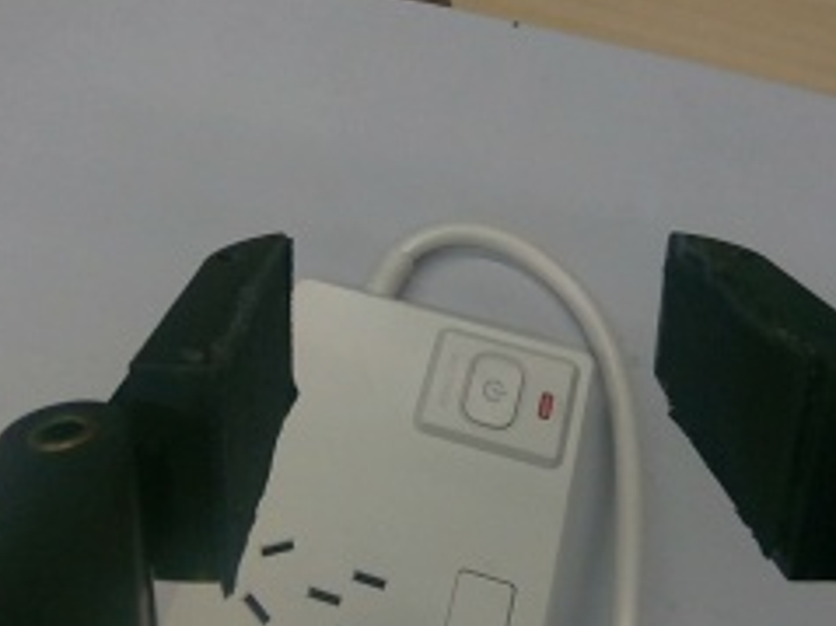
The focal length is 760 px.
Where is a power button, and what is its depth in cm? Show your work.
Location: (494, 379)
Edges: (484, 425), (501, 357)
Size in the image = √((501 - 484)² + (425 - 357)²) = 70 px
Actual size ≈ 1.8 cm
Distance from the camera = focal length × actual size / size in the image = 760 × 1.8 / 70 = 19.5 cm
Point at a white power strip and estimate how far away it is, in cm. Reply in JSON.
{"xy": [407, 550], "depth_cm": 18.1}
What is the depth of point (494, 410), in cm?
19.5
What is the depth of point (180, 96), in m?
0.272
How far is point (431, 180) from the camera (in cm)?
25.7
